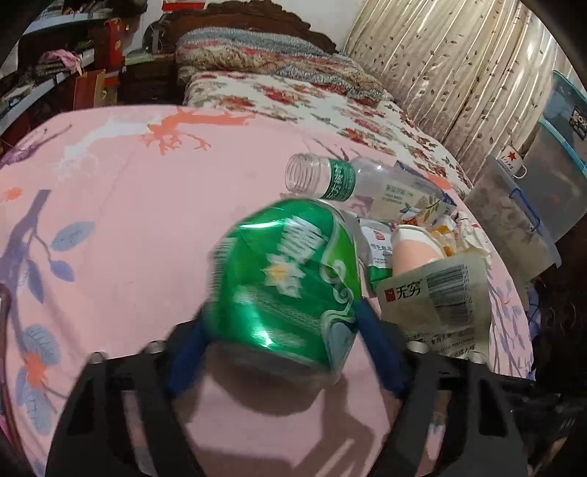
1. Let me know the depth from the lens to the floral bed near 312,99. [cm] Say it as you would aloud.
eighty-six centimetres
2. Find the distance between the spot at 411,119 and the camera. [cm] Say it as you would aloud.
one hundred thirty-three centimetres
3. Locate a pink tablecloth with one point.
147,220
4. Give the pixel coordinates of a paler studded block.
no paler studded block in view
